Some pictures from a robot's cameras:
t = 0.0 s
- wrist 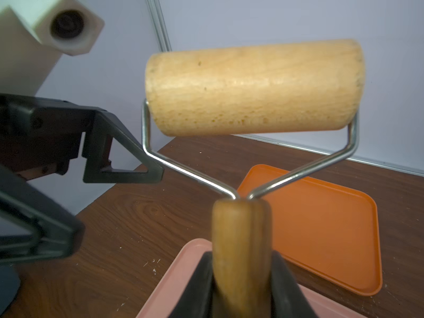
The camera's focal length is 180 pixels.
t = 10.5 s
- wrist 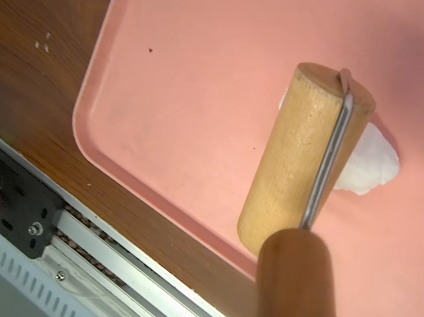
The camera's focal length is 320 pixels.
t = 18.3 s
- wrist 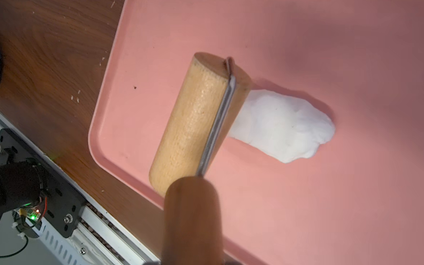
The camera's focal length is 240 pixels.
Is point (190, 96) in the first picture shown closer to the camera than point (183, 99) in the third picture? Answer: yep
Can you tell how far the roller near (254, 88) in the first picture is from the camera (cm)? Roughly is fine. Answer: 7
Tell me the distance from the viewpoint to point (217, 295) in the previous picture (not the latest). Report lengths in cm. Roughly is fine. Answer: 29
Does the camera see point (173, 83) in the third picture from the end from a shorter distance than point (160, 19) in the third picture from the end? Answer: yep
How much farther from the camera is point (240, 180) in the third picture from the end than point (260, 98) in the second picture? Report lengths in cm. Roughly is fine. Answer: 27
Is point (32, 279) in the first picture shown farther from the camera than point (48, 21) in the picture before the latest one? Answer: yep
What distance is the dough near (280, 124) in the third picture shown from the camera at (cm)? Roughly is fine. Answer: 25
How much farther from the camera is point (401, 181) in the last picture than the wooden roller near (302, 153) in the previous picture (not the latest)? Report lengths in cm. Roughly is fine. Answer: 12
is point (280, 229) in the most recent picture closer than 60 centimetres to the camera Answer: yep
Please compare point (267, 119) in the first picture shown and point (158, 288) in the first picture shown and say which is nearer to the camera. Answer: point (267, 119) in the first picture shown
